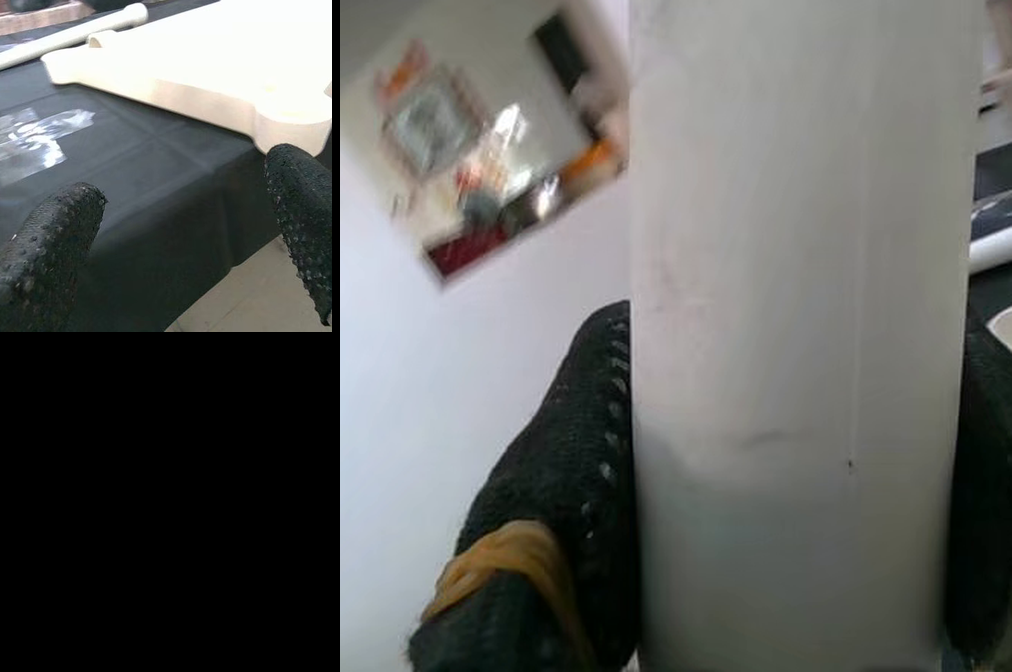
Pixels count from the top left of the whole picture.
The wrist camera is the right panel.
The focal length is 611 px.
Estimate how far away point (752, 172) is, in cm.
5.5
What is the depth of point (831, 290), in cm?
5.5
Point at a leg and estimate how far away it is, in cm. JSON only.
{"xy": [808, 247], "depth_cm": 5.4}
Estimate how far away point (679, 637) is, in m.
0.063
